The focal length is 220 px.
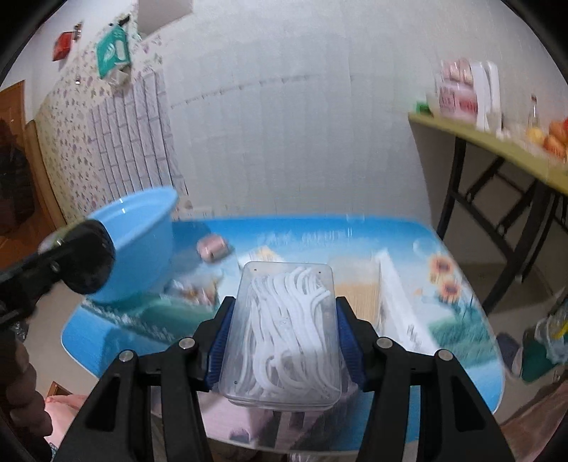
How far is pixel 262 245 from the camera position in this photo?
0.33 m

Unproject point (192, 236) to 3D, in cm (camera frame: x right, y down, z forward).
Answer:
(-17.1, -1.3, 37.8)

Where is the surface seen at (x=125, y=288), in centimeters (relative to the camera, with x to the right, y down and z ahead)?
(-21.0, 5.8, 22.6)

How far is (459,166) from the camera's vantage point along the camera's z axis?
1.665 feet

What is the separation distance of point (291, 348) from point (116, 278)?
0.24 meters

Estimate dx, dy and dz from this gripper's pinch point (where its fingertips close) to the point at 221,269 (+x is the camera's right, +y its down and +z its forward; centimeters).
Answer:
(-8.8, -0.1, 16.3)

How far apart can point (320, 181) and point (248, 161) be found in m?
0.28

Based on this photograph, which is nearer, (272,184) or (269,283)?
(269,283)

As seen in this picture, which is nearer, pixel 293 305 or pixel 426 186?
pixel 293 305

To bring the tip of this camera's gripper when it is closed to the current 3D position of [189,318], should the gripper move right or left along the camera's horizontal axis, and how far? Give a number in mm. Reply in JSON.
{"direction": "left", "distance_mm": 110}

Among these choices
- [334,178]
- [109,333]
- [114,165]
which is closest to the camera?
[109,333]

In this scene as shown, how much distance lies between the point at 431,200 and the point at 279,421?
2.930 ft

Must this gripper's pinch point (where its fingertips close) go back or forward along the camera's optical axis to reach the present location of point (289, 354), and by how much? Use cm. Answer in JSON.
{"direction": "back", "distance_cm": 4.0}

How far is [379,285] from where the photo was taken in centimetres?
22.7

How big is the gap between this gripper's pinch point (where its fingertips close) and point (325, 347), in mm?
43

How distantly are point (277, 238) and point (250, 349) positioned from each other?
26.1cm

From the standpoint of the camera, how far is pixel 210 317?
22.4cm

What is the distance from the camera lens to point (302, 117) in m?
0.64

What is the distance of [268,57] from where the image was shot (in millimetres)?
522

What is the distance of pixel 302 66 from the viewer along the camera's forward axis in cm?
53.1

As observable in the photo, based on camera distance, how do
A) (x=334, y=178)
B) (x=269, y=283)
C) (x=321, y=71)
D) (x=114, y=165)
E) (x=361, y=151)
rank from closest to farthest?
1. (x=269, y=283)
2. (x=321, y=71)
3. (x=361, y=151)
4. (x=334, y=178)
5. (x=114, y=165)

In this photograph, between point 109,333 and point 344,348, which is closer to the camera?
point 344,348

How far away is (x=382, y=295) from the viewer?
0.21 meters

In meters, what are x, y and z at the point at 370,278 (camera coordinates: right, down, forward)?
(0.107, 0.042, 0.253)

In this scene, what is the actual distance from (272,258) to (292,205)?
2.010 feet

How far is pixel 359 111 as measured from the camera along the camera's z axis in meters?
0.59
